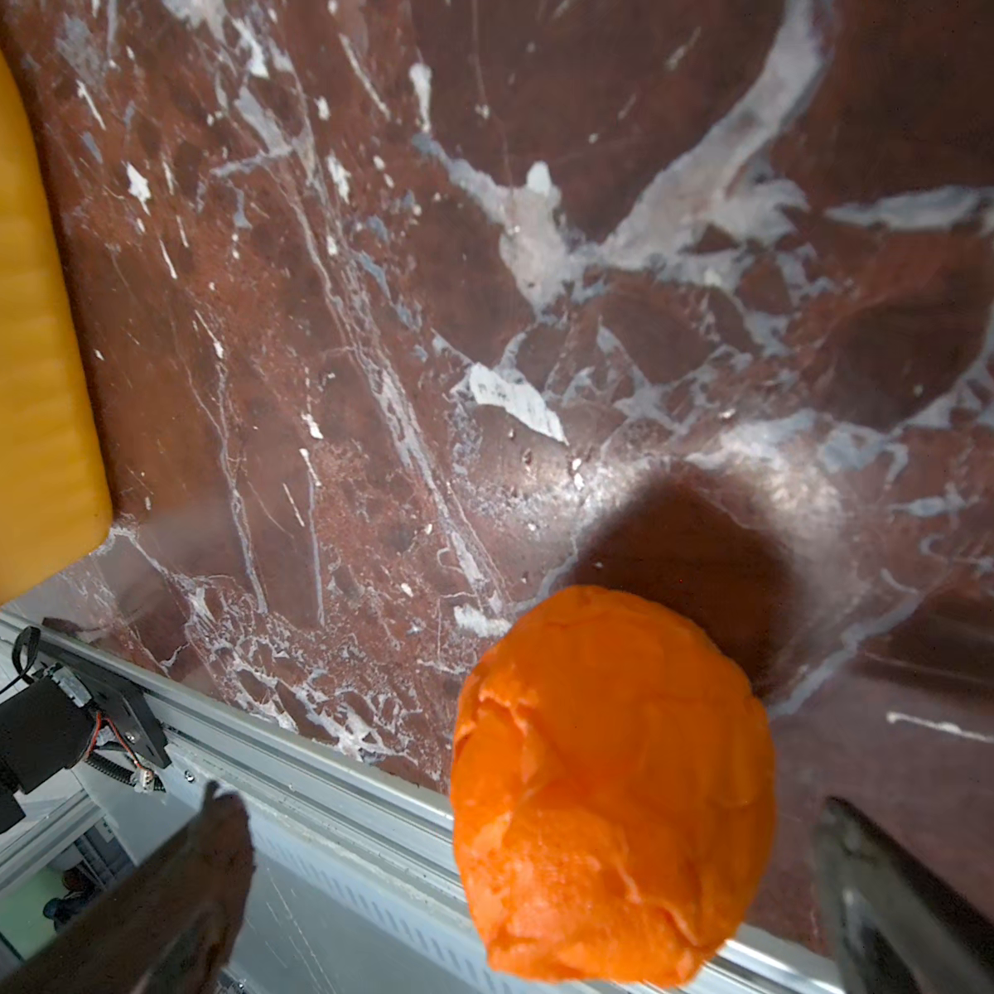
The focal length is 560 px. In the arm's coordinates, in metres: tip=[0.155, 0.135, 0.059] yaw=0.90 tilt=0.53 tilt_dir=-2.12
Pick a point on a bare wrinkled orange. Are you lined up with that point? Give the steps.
Bare wrinkled orange: pixel (612, 774)
Where the gripper would land: (528, 818)
Offset right in the image ≈ 0.012 m
Offset up in the image ≈ 0.014 m
Image right, in the arm's axes = (cos(yaw), sin(yaw)) = (cos(0.90), sin(0.90)) = (0.622, 0.783)
Image up, in the arm's axes = (-sin(yaw), cos(yaw)) = (-0.783, 0.622)
Move = offset right × image right + offset up × image up = 0.012 × (0.622, 0.783) + 0.014 × (-0.783, 0.622) = (-0.003, 0.018) m
Target = tip + move = (0.155, 0.135) + (-0.003, 0.018) = (0.152, 0.153) m
Distance to move = √((-0.003)² + 0.018²) = 0.018 m
Lined up (within 0.02 m)? 0.018 < 0.02, so yes
